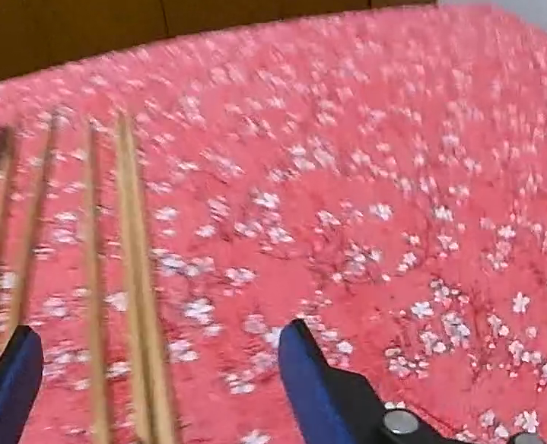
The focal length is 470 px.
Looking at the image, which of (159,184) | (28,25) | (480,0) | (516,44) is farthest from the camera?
(480,0)

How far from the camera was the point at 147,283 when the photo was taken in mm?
212

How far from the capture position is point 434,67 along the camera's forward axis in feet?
1.27

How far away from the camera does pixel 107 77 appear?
14.76 inches

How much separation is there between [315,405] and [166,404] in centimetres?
9.5

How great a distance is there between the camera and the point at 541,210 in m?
0.25

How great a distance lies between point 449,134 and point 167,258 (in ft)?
0.68

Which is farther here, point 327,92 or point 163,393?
point 327,92

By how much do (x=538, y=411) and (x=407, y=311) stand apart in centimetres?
7.8

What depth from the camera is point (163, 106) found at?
33.6cm

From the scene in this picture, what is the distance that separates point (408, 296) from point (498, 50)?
34.8 centimetres

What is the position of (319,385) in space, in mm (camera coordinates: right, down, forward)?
(11, 34, 94)

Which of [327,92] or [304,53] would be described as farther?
[304,53]

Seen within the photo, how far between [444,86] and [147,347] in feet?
1.01

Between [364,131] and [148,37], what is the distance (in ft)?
4.19

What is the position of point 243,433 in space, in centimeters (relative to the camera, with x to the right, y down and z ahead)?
(-0.8, 7.9, 16.3)

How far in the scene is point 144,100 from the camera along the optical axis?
0.34 m

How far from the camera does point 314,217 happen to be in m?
0.25

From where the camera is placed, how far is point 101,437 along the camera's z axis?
0.16 meters

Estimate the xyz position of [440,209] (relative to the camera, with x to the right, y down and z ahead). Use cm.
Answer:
(9.3, -0.6, 25.0)

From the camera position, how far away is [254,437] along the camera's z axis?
16.2cm

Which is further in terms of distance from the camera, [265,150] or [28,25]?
[28,25]

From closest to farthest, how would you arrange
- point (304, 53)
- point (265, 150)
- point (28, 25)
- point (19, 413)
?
point (19, 413), point (265, 150), point (304, 53), point (28, 25)
